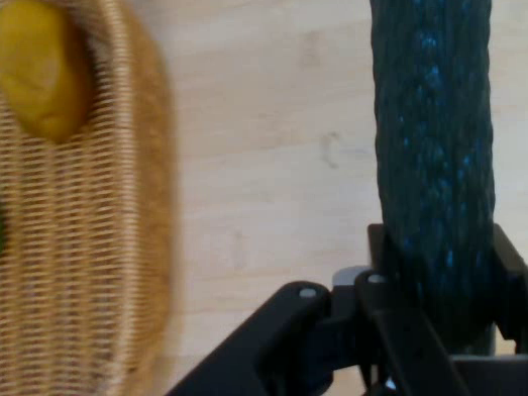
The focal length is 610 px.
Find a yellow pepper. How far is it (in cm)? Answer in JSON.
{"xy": [41, 68], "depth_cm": 36.7}
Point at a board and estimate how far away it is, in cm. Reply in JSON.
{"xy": [272, 142], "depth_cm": 38.4}
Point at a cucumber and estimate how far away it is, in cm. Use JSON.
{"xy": [432, 112], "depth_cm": 14.5}
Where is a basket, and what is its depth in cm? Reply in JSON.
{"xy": [92, 244], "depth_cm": 39.2}
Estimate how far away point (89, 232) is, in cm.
39.5
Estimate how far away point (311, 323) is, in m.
0.13
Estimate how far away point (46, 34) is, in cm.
37.1
